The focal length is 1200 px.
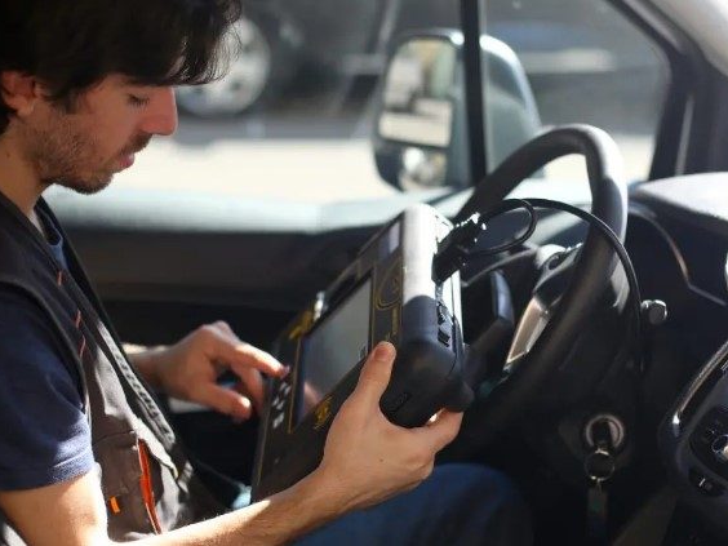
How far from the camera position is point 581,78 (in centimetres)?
437

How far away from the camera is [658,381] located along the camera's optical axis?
1518mm

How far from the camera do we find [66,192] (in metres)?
2.40

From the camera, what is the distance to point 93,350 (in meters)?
1.40

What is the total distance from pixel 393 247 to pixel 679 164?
70 centimetres

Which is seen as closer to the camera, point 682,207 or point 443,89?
point 682,207

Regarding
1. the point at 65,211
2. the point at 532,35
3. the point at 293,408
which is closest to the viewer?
the point at 293,408

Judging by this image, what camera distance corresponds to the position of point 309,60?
6115 mm

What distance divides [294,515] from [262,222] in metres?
1.14

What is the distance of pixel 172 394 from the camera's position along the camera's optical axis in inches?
71.6

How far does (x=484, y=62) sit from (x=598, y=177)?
33.5 inches

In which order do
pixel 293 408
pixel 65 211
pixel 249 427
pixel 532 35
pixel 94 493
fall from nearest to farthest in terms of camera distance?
1. pixel 94 493
2. pixel 293 408
3. pixel 249 427
4. pixel 65 211
5. pixel 532 35

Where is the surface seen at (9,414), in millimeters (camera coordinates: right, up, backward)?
(-346, -139, -1174)

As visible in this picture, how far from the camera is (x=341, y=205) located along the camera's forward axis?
2448mm

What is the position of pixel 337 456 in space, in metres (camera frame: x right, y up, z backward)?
(-0.03, -0.19, -1.27)

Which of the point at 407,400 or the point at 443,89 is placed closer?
the point at 407,400

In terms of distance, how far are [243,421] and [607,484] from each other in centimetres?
58

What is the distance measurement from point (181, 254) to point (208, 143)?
3543 millimetres

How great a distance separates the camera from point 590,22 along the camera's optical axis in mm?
3179

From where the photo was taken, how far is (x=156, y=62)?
4.35 ft

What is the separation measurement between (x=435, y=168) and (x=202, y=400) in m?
0.93

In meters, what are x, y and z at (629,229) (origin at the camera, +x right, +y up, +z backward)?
(0.38, 0.06, -1.73)
